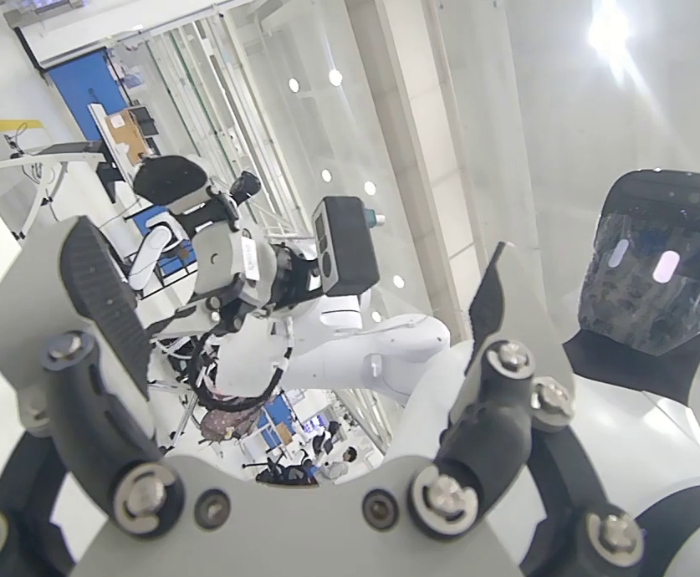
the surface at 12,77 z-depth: 3256 mm.
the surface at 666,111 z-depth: 3666 mm.
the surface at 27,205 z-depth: 2326 mm.
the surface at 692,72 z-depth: 3322 mm.
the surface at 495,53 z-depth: 4646 mm.
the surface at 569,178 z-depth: 4890 mm.
